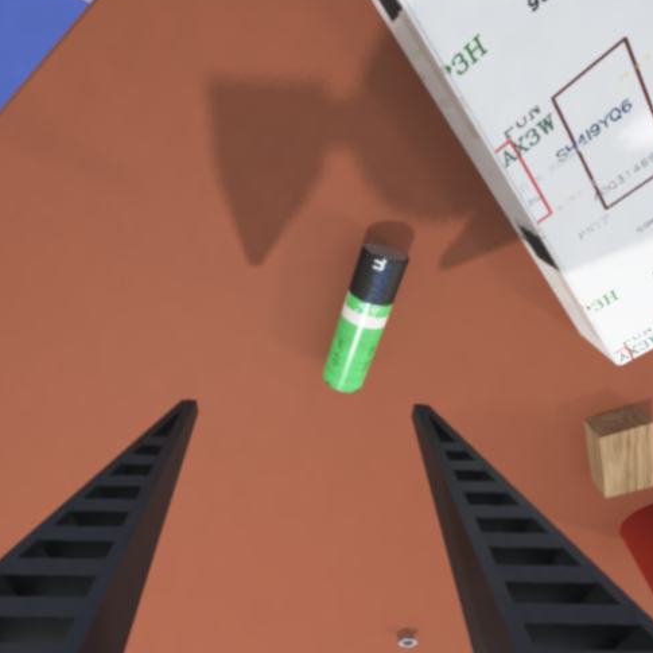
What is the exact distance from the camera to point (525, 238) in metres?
0.170

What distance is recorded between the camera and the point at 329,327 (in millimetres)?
195

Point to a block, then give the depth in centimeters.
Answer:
[621, 451], 22.7 centimeters

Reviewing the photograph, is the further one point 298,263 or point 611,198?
point 298,263

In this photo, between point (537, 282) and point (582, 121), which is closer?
point (582, 121)

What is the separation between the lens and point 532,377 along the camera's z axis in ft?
0.709

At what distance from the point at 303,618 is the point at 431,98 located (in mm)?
415

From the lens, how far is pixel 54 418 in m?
0.218

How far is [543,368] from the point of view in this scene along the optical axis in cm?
21.3

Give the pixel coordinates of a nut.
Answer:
(407, 637)

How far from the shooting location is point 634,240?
0.149 m

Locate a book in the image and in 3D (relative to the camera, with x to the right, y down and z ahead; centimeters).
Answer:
(568,121), at (7.7, -6.5, 12.8)

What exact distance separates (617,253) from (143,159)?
7.40 inches

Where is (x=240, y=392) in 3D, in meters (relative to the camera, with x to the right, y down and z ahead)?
(-0.049, 0.037, 0.214)

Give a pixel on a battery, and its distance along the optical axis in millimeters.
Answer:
[364, 315], 169 millimeters

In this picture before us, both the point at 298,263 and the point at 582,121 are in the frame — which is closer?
the point at 582,121

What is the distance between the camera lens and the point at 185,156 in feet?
0.505

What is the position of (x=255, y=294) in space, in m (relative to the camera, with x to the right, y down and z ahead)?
(-0.035, -0.015, 0.185)

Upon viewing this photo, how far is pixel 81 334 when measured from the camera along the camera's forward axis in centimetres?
19.2

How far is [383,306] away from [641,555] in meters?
0.270

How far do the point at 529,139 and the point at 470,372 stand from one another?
120mm
